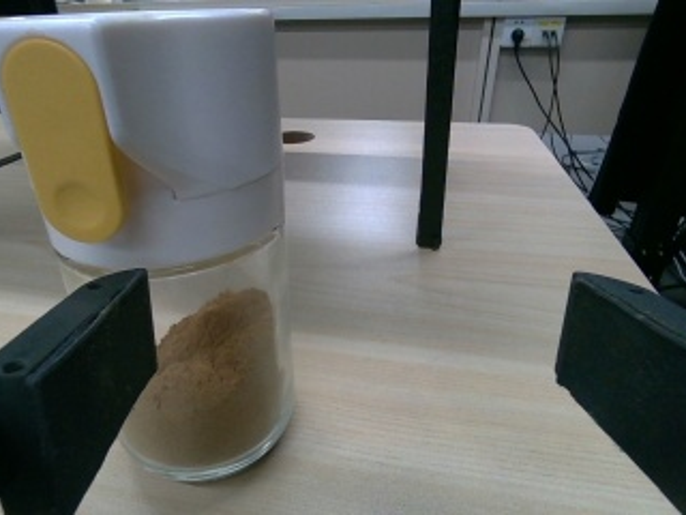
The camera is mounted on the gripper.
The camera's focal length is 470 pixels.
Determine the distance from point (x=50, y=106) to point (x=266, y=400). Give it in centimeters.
about 8 centimeters
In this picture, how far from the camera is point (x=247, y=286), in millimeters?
about 96 millimeters
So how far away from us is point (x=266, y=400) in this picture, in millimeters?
about 118 millimeters
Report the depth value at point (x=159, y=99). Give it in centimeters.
about 7 centimeters
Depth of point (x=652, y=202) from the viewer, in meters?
about 1.15 meters
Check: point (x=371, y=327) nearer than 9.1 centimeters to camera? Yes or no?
no
